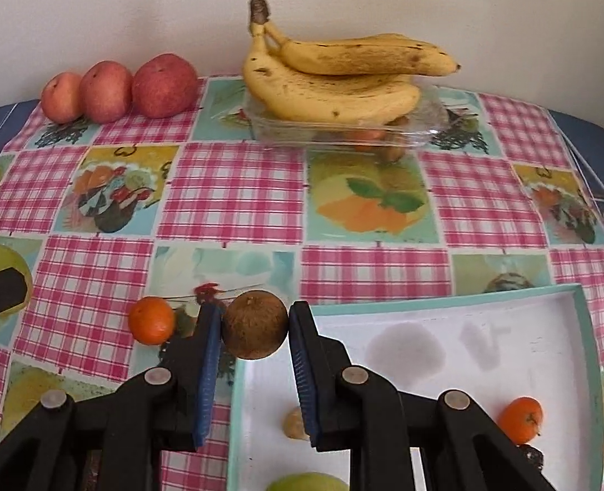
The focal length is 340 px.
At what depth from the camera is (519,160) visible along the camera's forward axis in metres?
0.345

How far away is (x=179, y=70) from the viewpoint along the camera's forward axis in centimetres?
32.5

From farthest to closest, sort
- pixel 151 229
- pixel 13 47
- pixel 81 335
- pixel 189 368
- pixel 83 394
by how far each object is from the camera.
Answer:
pixel 13 47 → pixel 151 229 → pixel 81 335 → pixel 83 394 → pixel 189 368

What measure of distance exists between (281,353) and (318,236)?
98 millimetres

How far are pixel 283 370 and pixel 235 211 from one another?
0.138 meters

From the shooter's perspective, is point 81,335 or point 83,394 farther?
point 81,335

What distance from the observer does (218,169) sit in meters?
0.313

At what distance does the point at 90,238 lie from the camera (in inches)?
10.66

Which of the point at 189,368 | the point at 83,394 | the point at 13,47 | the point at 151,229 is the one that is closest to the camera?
the point at 189,368

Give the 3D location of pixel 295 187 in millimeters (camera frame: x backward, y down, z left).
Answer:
(-303, -52, 6)

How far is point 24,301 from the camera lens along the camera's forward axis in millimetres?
129

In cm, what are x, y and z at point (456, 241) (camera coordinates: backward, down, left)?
(-27.7, -0.2, -13.6)

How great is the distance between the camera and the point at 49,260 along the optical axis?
25.8 centimetres

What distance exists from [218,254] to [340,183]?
127mm

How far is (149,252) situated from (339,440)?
0.802 ft

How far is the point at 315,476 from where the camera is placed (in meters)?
0.169

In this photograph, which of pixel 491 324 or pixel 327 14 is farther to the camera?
pixel 327 14

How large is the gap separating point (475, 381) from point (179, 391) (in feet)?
0.762

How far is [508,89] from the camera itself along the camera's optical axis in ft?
1.303

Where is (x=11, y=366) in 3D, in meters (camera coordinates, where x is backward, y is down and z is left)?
(-0.204, 0.114, 0.247)

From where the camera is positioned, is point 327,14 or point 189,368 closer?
point 189,368

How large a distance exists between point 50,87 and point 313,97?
348 mm

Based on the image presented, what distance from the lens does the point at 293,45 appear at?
10.81 inches
